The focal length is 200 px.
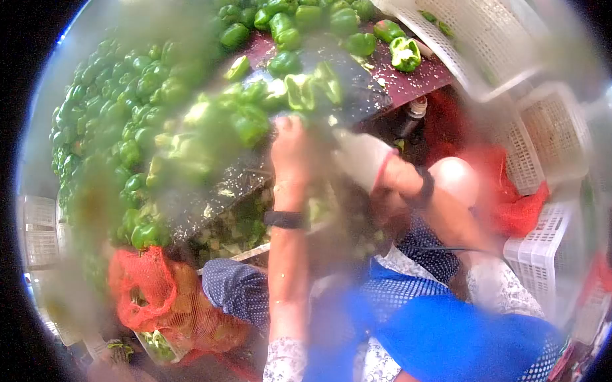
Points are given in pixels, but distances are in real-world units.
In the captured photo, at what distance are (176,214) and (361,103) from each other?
0.54 metres

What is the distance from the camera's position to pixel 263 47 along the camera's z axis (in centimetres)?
51.1

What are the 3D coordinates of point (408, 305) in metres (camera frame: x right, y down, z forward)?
(0.145, 0.165, 0.233)

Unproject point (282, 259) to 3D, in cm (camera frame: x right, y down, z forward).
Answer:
(-3.6, 10.3, 29.5)

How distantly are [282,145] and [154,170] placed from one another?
0.42 meters

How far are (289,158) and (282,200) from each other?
0.07 m

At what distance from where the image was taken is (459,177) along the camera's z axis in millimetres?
291

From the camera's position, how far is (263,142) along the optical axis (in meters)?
0.43

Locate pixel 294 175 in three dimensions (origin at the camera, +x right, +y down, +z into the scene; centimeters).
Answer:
(-1.7, -2.3, 30.8)

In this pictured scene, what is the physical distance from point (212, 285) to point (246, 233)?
19.0cm

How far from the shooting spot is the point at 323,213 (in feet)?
1.62

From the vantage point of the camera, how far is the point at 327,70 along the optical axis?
0.40 m

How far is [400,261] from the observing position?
1.290ft

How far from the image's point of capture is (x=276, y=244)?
11.98 inches

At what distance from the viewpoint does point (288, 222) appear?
0.31 meters

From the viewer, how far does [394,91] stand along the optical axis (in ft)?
1.39
